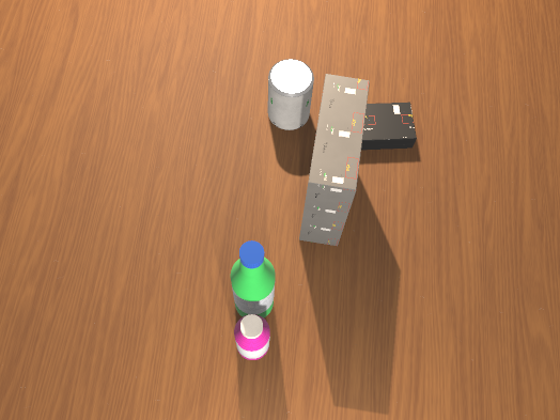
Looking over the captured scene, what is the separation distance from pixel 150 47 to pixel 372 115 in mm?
431

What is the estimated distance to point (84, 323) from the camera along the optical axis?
912 mm

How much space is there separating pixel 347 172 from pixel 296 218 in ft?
0.730

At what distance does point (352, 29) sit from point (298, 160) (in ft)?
1.002

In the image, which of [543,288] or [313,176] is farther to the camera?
[543,288]

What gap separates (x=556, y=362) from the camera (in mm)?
905

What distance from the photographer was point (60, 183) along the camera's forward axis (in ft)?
3.288

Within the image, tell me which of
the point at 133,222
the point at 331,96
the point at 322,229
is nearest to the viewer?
the point at 331,96

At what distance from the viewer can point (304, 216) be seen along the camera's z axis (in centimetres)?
88.1

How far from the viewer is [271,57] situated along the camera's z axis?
1.116m

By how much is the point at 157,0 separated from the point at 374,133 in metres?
0.500

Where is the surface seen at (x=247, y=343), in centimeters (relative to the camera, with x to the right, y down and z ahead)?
(-4.4, 18.0, 80.7)

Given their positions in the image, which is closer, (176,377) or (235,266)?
(235,266)

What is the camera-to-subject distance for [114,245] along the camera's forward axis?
962 mm

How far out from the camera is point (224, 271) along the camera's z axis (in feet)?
3.114

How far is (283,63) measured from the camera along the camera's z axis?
97.7cm

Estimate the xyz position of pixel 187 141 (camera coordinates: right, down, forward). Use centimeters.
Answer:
(-15.9, -11.8, 104.0)
